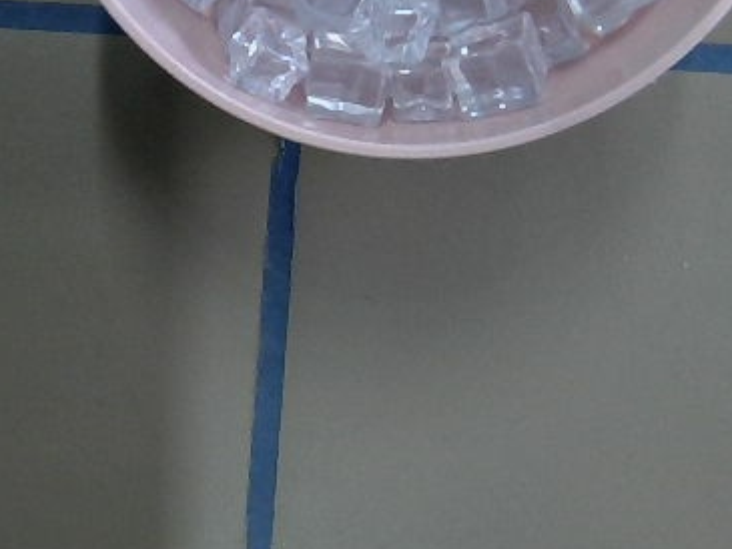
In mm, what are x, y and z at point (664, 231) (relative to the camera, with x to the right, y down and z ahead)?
(107, -16, 346)

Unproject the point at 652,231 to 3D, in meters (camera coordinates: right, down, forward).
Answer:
(0.102, -0.016, 0.346)

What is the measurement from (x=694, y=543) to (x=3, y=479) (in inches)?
10.12

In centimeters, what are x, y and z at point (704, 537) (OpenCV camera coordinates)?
(12.3, 9.7, 35.5)

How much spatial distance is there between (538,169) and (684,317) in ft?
0.248

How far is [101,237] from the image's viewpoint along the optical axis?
33.3cm

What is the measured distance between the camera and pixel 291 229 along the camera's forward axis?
1.108 feet

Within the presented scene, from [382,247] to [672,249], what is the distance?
0.104 m

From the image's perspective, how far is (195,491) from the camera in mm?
342

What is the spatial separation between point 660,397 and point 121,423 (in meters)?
0.198

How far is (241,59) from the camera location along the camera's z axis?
0.893 feet

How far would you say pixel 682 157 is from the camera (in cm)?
34.5

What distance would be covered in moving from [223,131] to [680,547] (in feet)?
0.744

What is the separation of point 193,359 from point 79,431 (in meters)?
0.051

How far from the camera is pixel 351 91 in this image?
0.277m

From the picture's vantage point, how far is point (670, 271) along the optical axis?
0.347 m

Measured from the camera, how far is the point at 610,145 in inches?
13.51

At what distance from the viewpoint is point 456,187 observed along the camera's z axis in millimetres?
340

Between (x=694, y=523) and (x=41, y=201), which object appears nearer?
(x=41, y=201)
